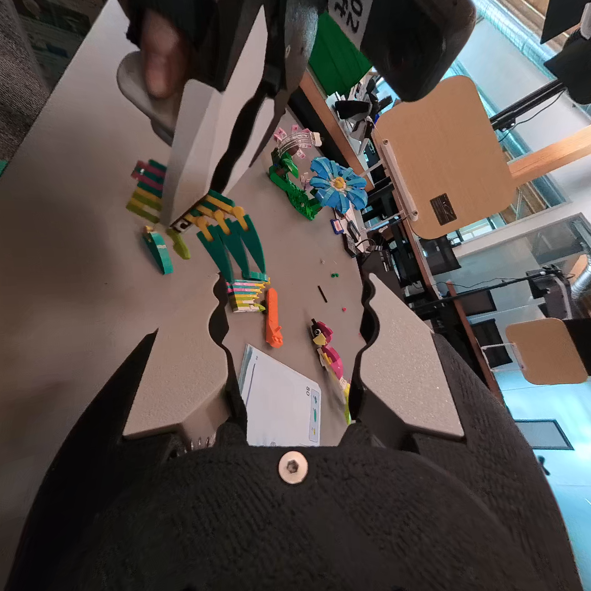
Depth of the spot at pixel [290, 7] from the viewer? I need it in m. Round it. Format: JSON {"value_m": 0.12}
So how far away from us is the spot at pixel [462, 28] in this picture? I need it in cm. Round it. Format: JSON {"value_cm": 11}
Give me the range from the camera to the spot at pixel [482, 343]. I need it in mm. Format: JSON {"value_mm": 2336}
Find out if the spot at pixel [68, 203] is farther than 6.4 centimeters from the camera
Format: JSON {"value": true}
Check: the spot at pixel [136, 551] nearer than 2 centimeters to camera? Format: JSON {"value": false}
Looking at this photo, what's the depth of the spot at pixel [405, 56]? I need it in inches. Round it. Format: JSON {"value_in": 5}
